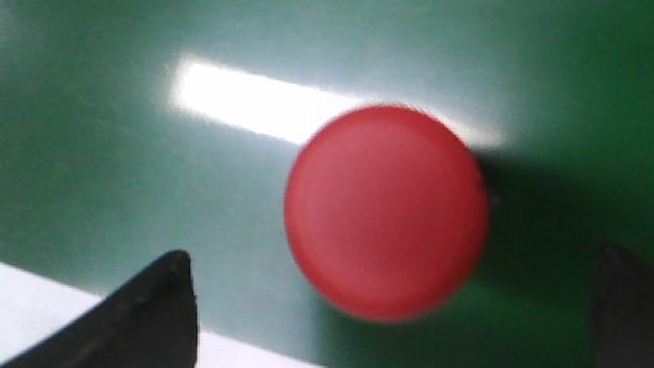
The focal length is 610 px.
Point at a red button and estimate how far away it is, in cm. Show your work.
Position in the image: (388, 199)
Edge pixels: (312, 138), (459, 285)
Apparent span = √((459 - 312)² + (285 - 138)²) = 208 px
True span ≈ 3.9 cm
Depth = focal length · true span / apparent span = 610 · 3.9 / 208 = 11.4 cm
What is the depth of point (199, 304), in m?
0.187
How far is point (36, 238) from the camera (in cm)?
19.5
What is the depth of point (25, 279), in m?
0.271
